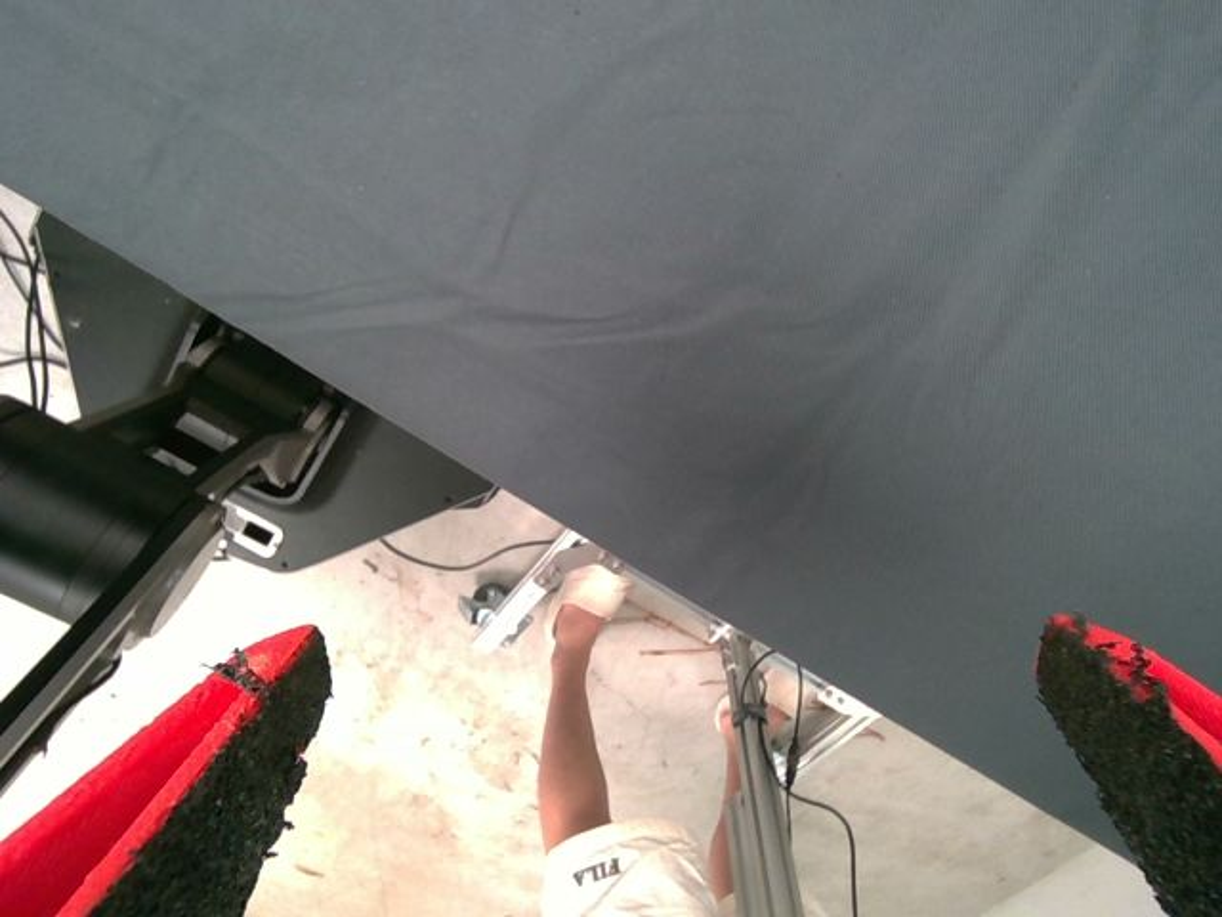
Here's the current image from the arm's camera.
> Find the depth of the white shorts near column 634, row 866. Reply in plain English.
That's 94.1 cm.
